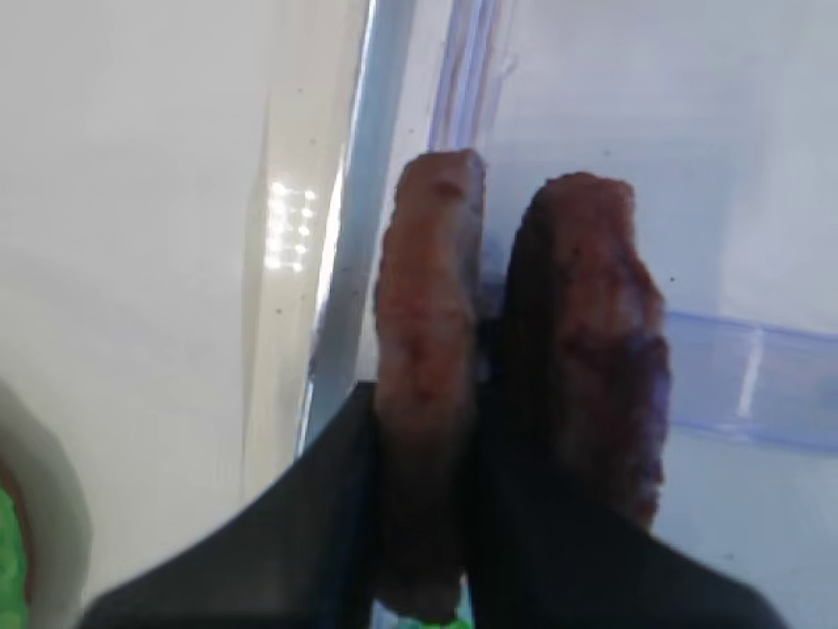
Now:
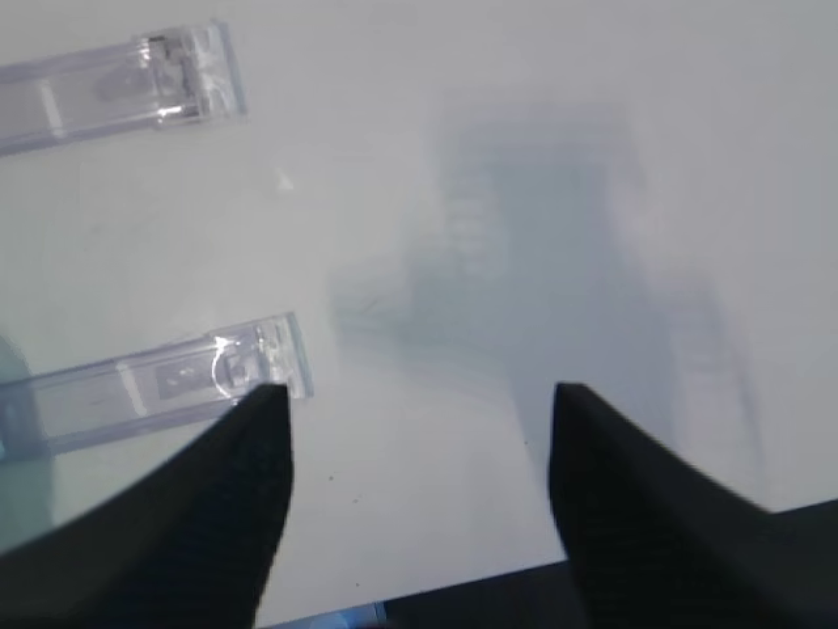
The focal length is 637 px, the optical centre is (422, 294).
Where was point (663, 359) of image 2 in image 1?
out of view
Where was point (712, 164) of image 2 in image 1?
out of view
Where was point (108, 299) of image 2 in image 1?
out of view
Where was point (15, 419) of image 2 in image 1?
out of view
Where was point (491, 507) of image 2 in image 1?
out of view
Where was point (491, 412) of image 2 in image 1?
out of view
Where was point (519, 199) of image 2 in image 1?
out of view
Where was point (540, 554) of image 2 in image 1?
out of view
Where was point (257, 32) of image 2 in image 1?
out of view
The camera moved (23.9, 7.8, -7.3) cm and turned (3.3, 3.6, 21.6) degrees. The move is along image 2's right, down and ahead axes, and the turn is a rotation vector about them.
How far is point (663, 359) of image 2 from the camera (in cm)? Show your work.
Match in image 1: out of view, so can't triangulate
Estimated depth ≈ 28.9 cm
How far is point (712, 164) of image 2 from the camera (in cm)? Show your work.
Match in image 1: out of view, so can't triangulate
Estimated depth ≈ 28.5 cm
